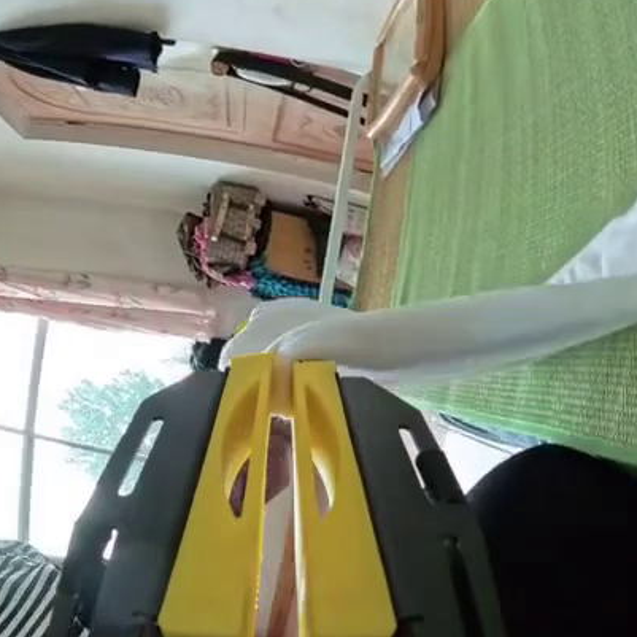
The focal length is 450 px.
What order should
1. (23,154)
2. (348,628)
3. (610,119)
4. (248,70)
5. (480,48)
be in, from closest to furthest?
1. (348,628)
2. (610,119)
3. (480,48)
4. (248,70)
5. (23,154)

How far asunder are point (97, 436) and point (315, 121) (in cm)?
289.6

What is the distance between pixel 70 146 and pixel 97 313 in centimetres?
128.8

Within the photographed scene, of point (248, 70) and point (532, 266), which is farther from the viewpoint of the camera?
point (248, 70)

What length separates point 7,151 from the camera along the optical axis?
2.337 metres

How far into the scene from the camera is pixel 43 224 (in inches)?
121.36

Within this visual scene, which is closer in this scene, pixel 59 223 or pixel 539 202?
pixel 539 202

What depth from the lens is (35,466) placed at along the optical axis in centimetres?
319.2

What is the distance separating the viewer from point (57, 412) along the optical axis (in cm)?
323.5

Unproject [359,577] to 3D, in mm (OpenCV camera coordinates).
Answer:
(7, 41, 64)

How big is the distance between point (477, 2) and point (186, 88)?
1393 mm

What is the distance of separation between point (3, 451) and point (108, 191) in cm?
242.9

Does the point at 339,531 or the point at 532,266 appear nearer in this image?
the point at 339,531

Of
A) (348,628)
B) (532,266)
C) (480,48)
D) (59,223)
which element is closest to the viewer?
(348,628)

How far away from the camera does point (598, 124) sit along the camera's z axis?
1.366 feet

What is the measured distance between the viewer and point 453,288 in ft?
2.292

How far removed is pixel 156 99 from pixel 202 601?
7.344 feet

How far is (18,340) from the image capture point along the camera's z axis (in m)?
3.226

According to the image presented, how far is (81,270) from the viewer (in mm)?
3119

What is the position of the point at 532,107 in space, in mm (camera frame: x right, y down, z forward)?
(290, -288, 536)

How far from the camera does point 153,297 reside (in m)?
3.122

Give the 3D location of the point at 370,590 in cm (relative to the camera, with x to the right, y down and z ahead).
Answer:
(0.9, 4.2, 6.2)

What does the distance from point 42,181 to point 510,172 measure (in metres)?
3.318
